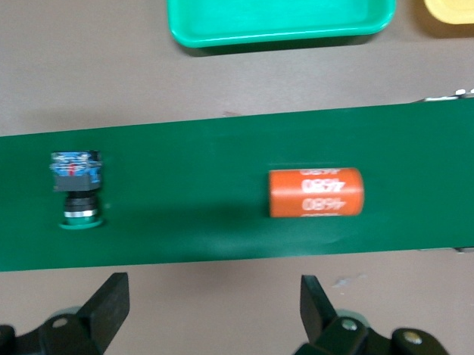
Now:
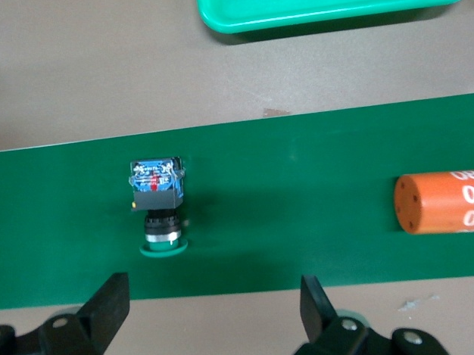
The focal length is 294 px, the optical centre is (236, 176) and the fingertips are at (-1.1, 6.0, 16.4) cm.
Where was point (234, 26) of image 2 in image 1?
[198, 41]
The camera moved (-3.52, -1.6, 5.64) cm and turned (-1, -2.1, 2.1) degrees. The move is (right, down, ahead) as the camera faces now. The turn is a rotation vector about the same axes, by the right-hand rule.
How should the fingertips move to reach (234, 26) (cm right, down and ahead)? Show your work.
Same point in image 1: (198, 41)
Lens distortion: small
Corrected for the turn = (198, 41) rotated by (1, 2.1, -2.1) degrees = (204, 37)
Parallax in x = 204 − 234 = -30 px
Pixels from centre = 204 − 236 = -32 px
Depth = (focal length × move right − pixels from centre × move ahead) / parallax = (294 × (-3.52) − (-32) × 5.64) / (-30) = (-1034.88 − (-180.48)) / (-30) = -854.4 / (-30) = 28.5 cm
Right of the camera ≈ -0.2 cm
Down from the camera ≈ -14.7 cm
From the fingertips = (right, down, depth) − fingertips = (-0.2, -14.7, 28.5) − (-1.1, 6.0, 16.4) = (0.9, -20.7, 12.1) cm
Would the fingertips close on that exact spot? no
